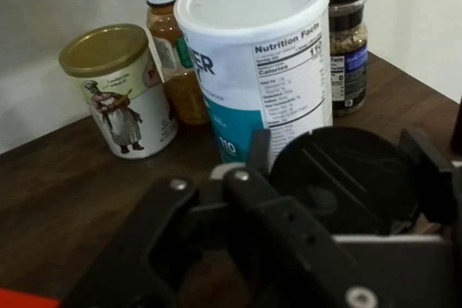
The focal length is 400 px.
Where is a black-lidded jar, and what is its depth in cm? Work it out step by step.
Position in the image: (342, 189)
Opposite edges: (297, 137), (412, 227)
Span in the image = √((412 − 297)² + (227 − 137)²) = 146 px
True span ≈ 5.4 cm
Distance from the camera = focal length × true span ÷ span in the image = 400 × 5.4 ÷ 146 = 14.8 cm
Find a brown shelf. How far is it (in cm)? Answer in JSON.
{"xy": [54, 200], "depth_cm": 33.9}
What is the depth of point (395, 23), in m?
0.774
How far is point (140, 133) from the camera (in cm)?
34.2
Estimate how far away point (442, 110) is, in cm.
35.7
